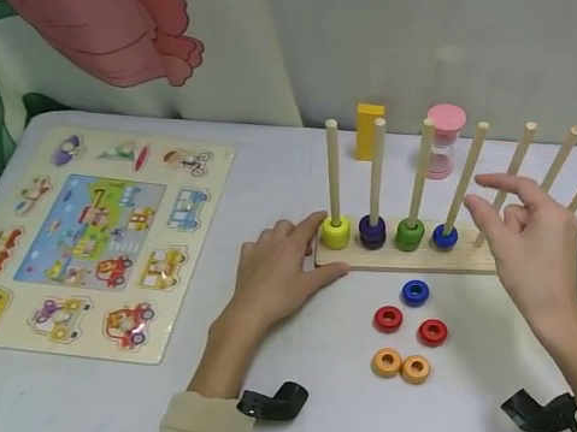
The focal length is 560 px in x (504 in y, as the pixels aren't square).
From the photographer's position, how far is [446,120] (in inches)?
23.18

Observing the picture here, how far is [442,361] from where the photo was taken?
1.749 ft

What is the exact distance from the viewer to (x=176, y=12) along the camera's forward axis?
575 millimetres

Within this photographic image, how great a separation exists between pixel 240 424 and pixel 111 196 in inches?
13.13

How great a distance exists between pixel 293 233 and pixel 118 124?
0.985 ft

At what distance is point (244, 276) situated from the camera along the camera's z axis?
557mm

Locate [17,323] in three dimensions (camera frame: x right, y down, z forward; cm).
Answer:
(-25.6, 11.6, 59.8)

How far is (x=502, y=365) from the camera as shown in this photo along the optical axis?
1.692ft

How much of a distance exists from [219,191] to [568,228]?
408 millimetres

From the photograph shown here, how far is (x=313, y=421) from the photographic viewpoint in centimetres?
51.4

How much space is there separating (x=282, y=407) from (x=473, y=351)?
194 mm

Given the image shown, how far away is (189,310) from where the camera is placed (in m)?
0.593

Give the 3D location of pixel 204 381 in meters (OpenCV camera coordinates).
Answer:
(-0.070, 0.155, 0.489)

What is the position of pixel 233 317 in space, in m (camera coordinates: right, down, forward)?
(-0.048, 0.101, 0.518)

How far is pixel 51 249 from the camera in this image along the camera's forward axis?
64.4 centimetres

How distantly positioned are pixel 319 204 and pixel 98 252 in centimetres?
23.8

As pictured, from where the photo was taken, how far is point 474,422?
0.496m
